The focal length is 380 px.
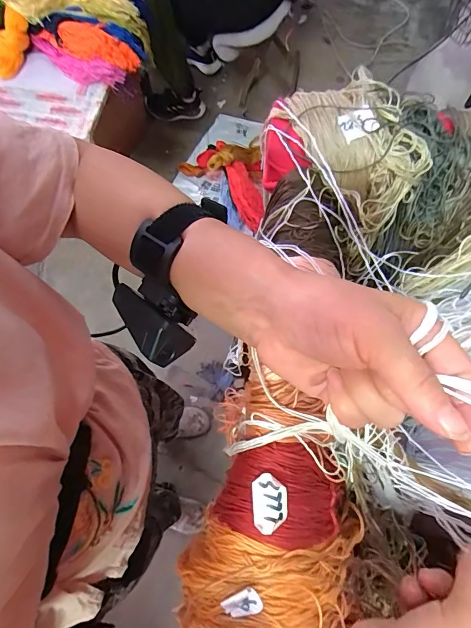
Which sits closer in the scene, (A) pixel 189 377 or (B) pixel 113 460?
(B) pixel 113 460

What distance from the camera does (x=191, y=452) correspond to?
48.44 inches

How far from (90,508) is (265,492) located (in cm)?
21.2

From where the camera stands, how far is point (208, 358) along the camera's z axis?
1.332 metres

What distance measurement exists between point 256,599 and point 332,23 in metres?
2.767

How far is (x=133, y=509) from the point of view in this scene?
389 mm

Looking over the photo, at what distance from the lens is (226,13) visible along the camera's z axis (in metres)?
1.336

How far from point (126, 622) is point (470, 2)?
1691 mm

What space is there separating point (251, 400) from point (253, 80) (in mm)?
1968

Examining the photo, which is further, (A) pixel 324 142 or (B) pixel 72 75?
(B) pixel 72 75

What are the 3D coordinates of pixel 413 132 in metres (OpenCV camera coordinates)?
(0.127, -0.130, 0.272)

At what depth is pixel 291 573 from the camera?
21.5 centimetres

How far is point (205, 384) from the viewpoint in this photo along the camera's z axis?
1.294 meters

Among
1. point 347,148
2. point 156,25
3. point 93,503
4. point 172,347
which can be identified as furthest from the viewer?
point 156,25

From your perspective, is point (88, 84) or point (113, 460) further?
point (88, 84)

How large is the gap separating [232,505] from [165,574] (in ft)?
3.512

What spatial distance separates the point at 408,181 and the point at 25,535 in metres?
0.345

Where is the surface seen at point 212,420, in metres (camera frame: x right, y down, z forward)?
(-0.073, 0.343, 1.229)

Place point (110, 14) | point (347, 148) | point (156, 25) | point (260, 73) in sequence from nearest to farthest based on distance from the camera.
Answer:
point (347, 148) < point (110, 14) < point (156, 25) < point (260, 73)

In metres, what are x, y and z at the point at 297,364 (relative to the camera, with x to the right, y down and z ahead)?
(0.031, 0.026, 0.193)

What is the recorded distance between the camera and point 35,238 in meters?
0.260

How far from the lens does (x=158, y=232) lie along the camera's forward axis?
0.772 feet

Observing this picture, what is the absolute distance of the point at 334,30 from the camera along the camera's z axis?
2132 millimetres
